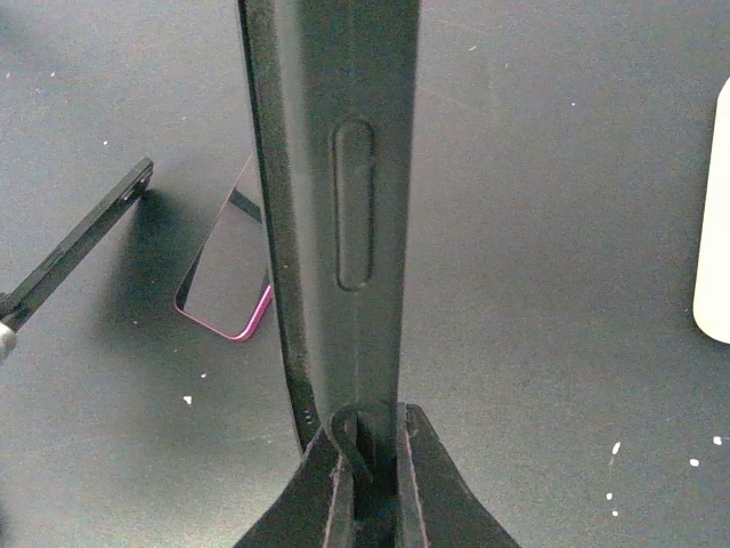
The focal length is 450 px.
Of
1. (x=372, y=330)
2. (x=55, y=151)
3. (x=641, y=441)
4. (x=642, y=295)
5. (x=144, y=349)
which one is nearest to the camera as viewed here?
(x=372, y=330)

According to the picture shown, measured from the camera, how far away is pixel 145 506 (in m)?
0.273

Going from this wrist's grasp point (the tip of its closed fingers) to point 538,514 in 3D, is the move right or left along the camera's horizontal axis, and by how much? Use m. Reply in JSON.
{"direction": "right", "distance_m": 0.080}

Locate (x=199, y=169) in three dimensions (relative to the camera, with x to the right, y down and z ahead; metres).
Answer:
(-0.131, -0.086, 0.360)

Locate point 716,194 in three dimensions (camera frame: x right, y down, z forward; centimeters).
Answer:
(18.0, -4.1, 22.3)

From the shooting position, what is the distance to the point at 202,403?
28.4cm

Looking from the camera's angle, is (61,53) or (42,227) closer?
(42,227)

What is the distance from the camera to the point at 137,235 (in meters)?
0.357

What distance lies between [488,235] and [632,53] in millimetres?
146

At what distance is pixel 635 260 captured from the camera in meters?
0.229

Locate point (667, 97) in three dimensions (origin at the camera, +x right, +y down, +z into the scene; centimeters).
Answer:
(17.7, -10.2, 25.4)

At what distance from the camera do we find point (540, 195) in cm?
25.8

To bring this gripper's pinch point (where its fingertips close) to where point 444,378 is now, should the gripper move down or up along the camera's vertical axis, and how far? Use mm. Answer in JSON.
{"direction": "down", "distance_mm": 22}

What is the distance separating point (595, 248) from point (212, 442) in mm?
249

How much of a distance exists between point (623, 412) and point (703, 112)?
0.565 feet

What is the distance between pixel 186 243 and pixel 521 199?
0.783ft

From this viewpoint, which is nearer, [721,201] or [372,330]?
[372,330]

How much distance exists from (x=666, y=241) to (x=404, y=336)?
0.477 ft

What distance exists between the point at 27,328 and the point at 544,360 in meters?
0.392

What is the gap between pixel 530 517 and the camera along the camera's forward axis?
0.206m

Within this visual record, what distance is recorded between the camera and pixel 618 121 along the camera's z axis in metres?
0.258

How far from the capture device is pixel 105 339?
33.0 centimetres

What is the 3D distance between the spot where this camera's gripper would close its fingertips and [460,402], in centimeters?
15.1

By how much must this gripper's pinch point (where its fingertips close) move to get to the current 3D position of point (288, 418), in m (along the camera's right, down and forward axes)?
(-0.045, 0.051, 0.166)

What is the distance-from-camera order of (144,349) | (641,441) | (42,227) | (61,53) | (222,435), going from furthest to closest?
(61,53) > (42,227) > (144,349) > (222,435) > (641,441)

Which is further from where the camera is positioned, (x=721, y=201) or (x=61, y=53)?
(x=61, y=53)

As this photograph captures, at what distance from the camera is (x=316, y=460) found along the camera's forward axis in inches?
2.66
